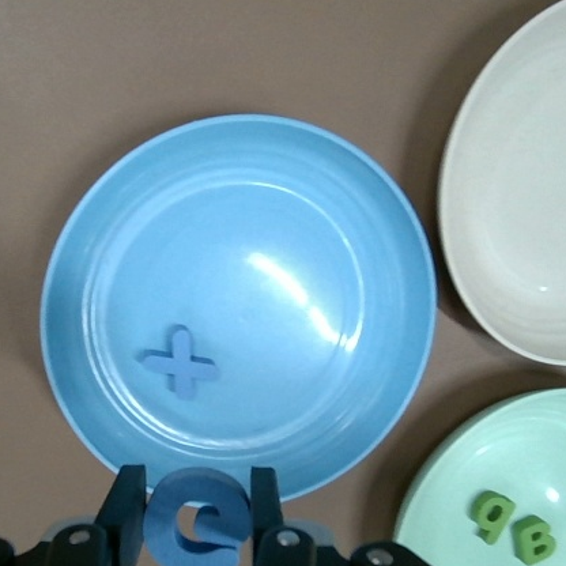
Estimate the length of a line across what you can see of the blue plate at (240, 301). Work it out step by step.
Actual span ≈ 19.4 cm
Opposite edges: (44, 284), (434, 323)
Span in pixels = √((434 - 44)² + (323 - 284)²) = 392 px
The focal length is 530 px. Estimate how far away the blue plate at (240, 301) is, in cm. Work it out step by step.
Distance from the camera = focal length · actual span / span in pixels = 530 · 19.4 / 392 = 26.2 cm
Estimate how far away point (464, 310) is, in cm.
30.6
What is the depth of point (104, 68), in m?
0.242
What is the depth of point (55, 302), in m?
0.238
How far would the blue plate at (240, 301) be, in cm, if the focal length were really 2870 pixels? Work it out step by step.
Distance from the camera = focal length · actual span / span in pixels = 2870 · 19.4 / 392 = 142.0 cm
